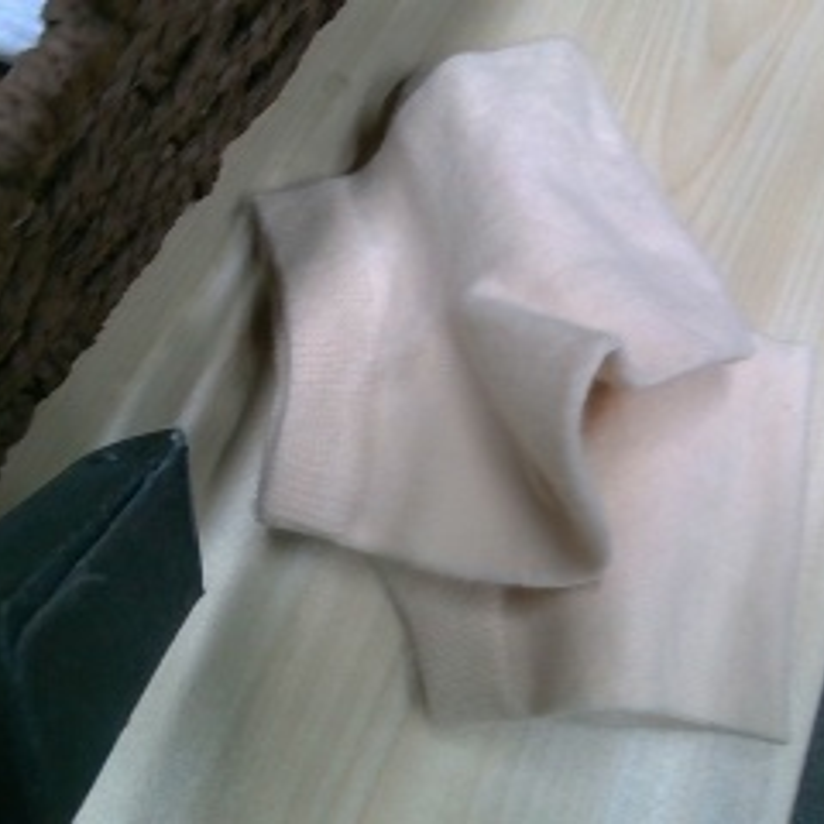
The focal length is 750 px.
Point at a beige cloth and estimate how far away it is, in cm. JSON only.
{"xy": [540, 406], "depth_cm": 11.2}
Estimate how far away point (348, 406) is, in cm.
14.0
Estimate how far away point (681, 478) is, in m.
0.143
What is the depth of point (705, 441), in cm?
14.7
